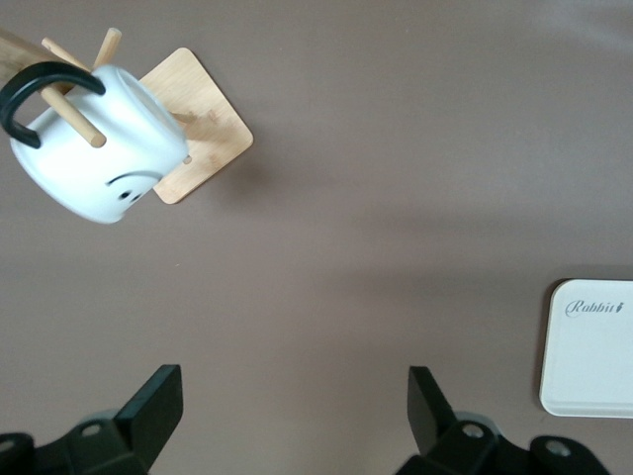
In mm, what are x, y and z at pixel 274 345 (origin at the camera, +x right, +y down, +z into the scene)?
(-70, 161, 594)

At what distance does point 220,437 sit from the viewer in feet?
2.02

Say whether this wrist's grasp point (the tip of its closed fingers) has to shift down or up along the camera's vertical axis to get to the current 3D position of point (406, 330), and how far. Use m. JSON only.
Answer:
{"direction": "down", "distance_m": 0.074}

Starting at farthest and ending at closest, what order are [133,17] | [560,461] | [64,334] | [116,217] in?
[64,334] > [133,17] > [116,217] > [560,461]

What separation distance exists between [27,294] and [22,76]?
481 millimetres

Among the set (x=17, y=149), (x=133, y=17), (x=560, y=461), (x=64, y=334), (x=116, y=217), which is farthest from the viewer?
(x=64, y=334)

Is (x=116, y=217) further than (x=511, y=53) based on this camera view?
No

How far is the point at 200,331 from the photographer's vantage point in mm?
591

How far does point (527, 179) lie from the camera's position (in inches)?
22.08

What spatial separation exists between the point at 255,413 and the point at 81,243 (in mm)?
374

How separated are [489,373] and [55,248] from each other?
694mm

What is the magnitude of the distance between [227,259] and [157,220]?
11.9cm

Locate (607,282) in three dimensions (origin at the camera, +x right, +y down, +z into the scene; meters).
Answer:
(0.438, 0.062, 0.578)

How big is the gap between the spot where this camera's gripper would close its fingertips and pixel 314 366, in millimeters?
455

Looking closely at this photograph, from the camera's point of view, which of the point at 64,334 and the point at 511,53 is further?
the point at 64,334

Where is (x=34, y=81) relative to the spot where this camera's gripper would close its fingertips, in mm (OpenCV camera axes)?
(-160, -158, 62)

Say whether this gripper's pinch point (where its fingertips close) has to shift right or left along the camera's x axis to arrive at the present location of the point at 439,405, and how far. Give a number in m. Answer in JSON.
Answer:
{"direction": "right", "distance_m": 0.048}

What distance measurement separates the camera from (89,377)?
0.60 meters

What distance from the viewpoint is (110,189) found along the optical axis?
10.71 inches

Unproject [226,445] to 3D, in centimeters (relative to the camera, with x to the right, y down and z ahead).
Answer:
(-15.0, 33.1, 61.7)

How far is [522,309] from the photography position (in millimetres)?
587

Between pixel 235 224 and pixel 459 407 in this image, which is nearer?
pixel 235 224

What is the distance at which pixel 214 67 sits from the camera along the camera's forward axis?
53.8 centimetres

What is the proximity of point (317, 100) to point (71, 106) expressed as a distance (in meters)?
0.37

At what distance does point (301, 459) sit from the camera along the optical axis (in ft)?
2.04

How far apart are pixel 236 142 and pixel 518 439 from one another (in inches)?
25.29

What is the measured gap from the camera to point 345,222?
1.867 ft
